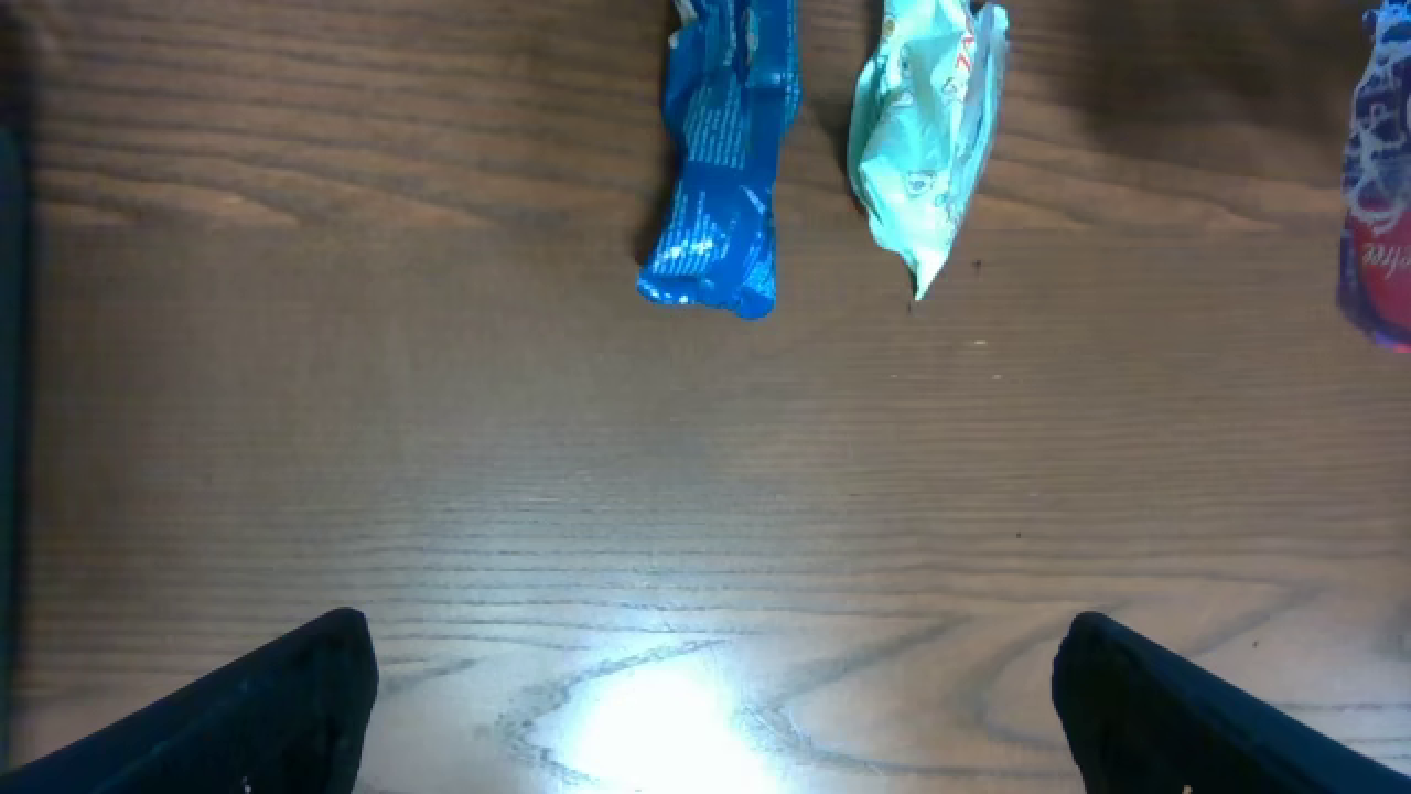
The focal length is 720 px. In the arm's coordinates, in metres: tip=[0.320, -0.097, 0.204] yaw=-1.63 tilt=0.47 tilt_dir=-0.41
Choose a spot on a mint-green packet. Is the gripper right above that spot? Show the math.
Mint-green packet: at (933, 73)
Where the gripper would land: (623, 469)
Offset right in the image ≈ 0.117 m
Offset up in the image ≈ 0.158 m
Image right, in the arm's axes = (cos(yaw), sin(yaw)) = (cos(-1.63), sin(-1.63)) = (-0.059, -0.998)
Image up, in the arm's axes = (-sin(yaw), cos(yaw)) = (0.998, -0.059)
Move = offset right × image right + offset up × image up = 0.117 × (-0.059, -0.998) + 0.158 × (0.998, -0.059) = (0.151, -0.126) m
Target = tip + move = (0.320, -0.097) + (0.151, -0.126) = (0.471, -0.223) m
Length of the move = √(0.151² + (-0.126)²) = 0.197 m
Lined up (within 0.02 m)? 0.197 ≥ 0.02, so no
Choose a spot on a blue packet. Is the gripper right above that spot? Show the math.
Blue packet: at (733, 98)
Where the gripper would land: (623, 469)
Offset right in the image ≈ 0.038 m
Offset up in the image ≈ 0.146 m
Image right, in the arm's axes = (cos(yaw), sin(yaw)) = (cos(-1.63), sin(-1.63)) = (-0.059, -0.998)
Image up, in the arm's axes = (-sin(yaw), cos(yaw)) = (0.998, -0.059)
Move = offset right × image right + offset up × image up = 0.038 × (-0.059, -0.998) + 0.146 × (0.998, -0.059) = (0.143, -0.047) m
Target = tip + move = (0.320, -0.097) + (0.143, -0.047) = (0.463, -0.144) m
Length of the move = √(0.143² + (-0.047)²) = 0.151 m
Lined up (within 0.02 m)? 0.151 ≥ 0.02, so no
